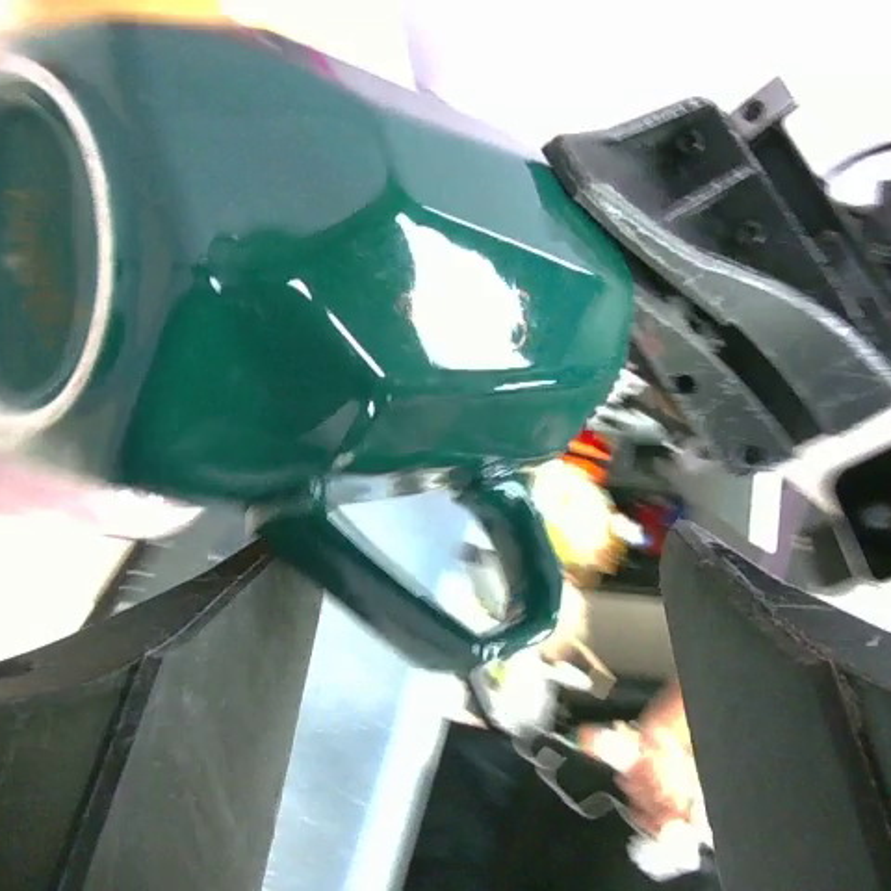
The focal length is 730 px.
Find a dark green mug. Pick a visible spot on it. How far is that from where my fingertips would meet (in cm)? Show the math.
Where the fingertips would meet: at (489, 540), depth ~ 14.9 cm
Dark green mug: at (249, 277), depth ~ 9.0 cm
Forward = object depth - fingertip depth = 9.0 - 14.9 = -5.9 cm
Right of the fingertips ~ -3.0 cm
Down from the fingertips ~ -4.0 cm
Total distance = sqrt(forward**2 + right**2 + down**2) = sqrt((-5.9)**2 + (-3.0)**2 + (-4.0)**2) = 7.7 cm
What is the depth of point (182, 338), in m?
0.089
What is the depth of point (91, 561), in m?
0.397
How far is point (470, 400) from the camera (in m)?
0.115
